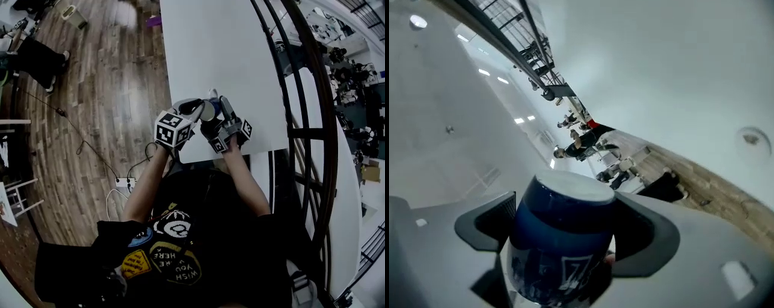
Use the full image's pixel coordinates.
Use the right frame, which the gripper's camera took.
Query: How far is the point at (607,113) from me, looking through this camera? Report lengths in metres.
Result: around 0.55 metres
Query: What distance is the point at (519,175) from the camera at? Report lengths in metres.
Result: around 2.90 metres
Query: Estimate the camera's range to the point at (639,159). Report lengths in metres.
Result: around 2.10 metres
Query: Which has the lower depth value, the point at (514,152) or the point at (538,84)?
Result: the point at (538,84)
Query: Tell me the distance from the viewpoint to the point at (511,51). Report lengths in metres.
Result: around 0.41 metres
Query: dist the point at (519,175) to the point at (504,122)? Report lengths in metres.
Result: around 1.49 metres
Query: How long would a straight line from the point at (639,159) to the point at (514,152) be? Report lengths in metres.
Result: around 2.93 metres
Query: The point at (504,122) closer than 5 metres to the lens? Write 1 for yes and 0 for no.
Result: 1
